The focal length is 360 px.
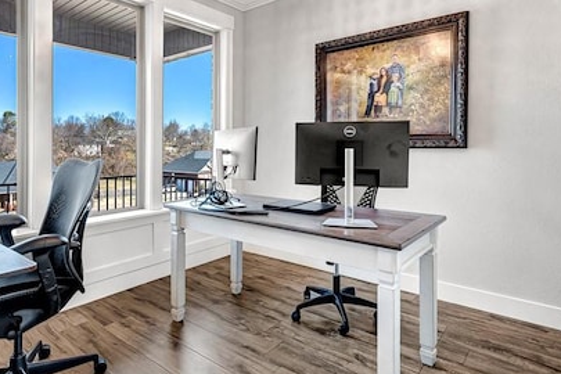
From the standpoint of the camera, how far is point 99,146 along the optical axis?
296cm

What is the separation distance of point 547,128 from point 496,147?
1.02ft

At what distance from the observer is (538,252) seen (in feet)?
8.79

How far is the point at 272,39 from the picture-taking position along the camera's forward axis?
151 inches

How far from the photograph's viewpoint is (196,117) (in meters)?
3.79

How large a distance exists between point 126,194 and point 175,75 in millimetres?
1287

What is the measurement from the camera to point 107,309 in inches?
105

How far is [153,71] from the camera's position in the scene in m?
3.12

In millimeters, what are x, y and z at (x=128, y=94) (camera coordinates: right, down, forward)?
(-1388, -841, 3124)

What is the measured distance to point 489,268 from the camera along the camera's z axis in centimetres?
286

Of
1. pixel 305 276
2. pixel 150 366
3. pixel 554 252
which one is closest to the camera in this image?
pixel 150 366

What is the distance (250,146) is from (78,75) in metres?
1.65

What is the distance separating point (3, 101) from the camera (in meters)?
2.34

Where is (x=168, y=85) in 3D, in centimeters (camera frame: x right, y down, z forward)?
(-112, -102, 345)

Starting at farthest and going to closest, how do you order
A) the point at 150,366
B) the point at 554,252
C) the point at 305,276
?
the point at 305,276 > the point at 554,252 > the point at 150,366

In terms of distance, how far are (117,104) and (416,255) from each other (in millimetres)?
2628

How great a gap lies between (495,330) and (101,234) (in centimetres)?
285

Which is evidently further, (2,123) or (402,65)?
(402,65)

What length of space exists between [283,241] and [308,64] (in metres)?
2.29

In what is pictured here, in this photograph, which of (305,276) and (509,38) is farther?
(305,276)

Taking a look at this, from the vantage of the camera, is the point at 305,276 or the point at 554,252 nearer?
the point at 554,252

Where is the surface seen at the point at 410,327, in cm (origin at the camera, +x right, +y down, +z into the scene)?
(84, 90, 260)

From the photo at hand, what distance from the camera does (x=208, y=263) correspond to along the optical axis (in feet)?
12.4
